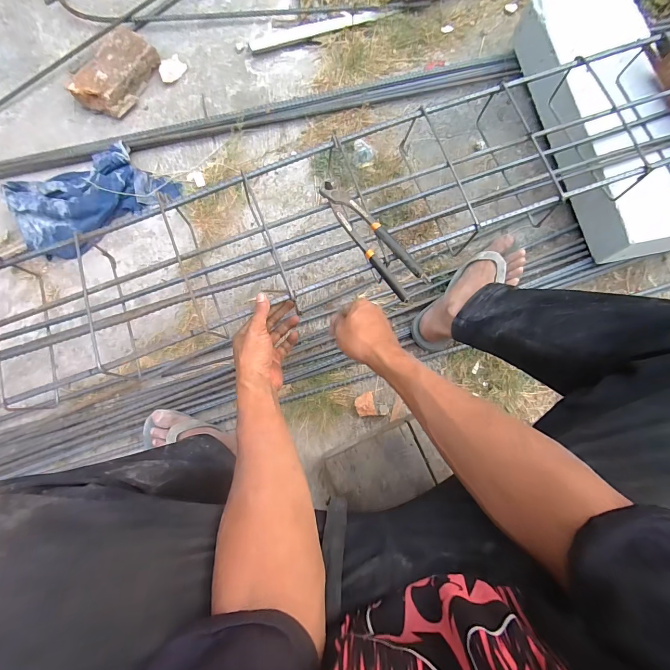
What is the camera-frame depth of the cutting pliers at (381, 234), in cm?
51.5
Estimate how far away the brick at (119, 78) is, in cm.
82.4
